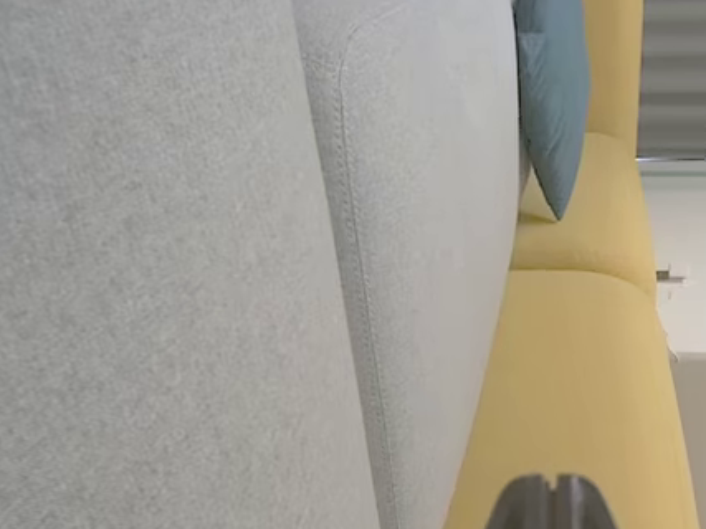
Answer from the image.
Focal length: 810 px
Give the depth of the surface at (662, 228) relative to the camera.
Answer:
Looks like 281.7 centimeters.
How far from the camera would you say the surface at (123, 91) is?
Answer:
About 25.1 centimeters.
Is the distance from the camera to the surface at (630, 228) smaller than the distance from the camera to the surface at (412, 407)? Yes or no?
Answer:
no
